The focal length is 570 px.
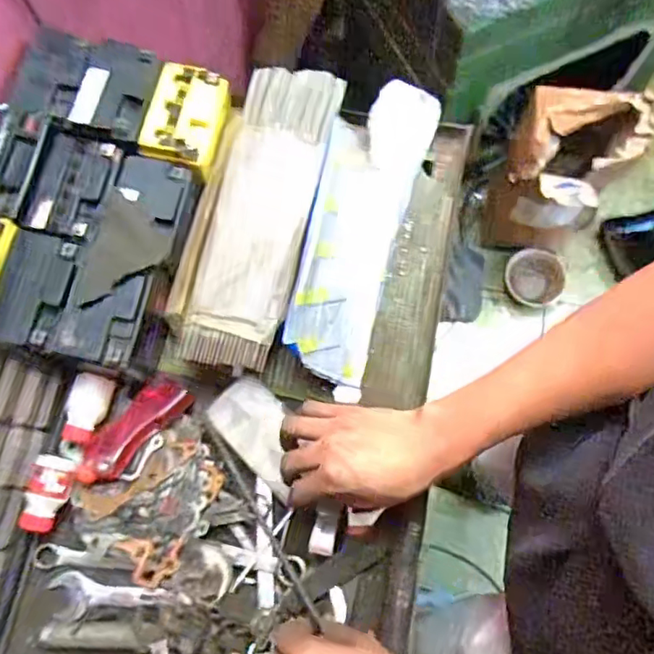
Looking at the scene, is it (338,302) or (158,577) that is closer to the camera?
(158,577)

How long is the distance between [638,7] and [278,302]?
1.037 m

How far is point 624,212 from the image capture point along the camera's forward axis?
4.596 feet

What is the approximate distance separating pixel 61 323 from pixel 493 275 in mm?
1076

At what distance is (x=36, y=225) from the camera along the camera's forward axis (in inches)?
21.20

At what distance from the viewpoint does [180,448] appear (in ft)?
1.835

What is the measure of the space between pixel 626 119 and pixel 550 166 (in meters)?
0.146

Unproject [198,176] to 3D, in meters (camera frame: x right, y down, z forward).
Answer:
(-0.135, -0.158, 0.597)

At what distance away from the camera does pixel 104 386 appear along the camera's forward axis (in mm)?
565

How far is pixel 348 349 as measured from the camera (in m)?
0.589

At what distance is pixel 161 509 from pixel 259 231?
28.4 centimetres

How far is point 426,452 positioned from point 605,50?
3.579 feet

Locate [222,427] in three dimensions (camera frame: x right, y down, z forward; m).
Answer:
(-0.101, 0.097, 0.548)

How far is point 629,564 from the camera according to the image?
1.023ft

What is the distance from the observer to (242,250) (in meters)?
0.561

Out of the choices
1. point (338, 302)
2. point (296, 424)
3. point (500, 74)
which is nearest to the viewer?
point (296, 424)

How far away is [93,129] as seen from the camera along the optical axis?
577mm

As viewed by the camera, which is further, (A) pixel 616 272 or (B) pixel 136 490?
(A) pixel 616 272

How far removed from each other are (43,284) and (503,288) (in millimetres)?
1081

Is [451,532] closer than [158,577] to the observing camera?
No

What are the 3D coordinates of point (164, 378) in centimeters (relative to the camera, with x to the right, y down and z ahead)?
(-16.4, 5.2, 57.0)

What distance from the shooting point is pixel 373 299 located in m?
0.621

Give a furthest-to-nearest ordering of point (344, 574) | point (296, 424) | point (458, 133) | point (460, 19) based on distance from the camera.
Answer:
point (460, 19)
point (458, 133)
point (344, 574)
point (296, 424)
